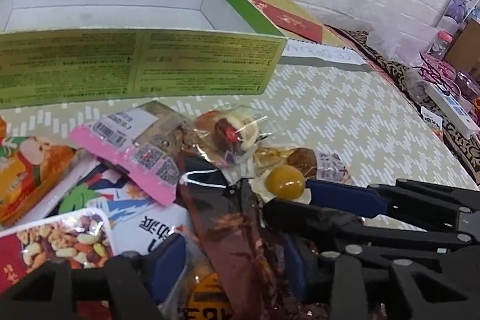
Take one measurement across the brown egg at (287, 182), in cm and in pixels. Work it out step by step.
Physical size: about 2.4 cm
Edges: (270, 171), (302, 193)
Apparent size = sqrt((302 - 270)^2 + (193 - 171)^2) = 39 px
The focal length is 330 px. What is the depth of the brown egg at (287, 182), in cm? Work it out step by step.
Distance from the camera = focal length * physical size / apparent size = 330 * 2.4 / 39 = 20.3 cm
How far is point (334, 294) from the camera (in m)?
0.077
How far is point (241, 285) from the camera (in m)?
0.140
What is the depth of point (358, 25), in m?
1.014
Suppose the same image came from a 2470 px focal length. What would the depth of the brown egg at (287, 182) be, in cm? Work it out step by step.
Distance from the camera = focal length * physical size / apparent size = 2470 * 2.4 / 39 = 152.0 cm
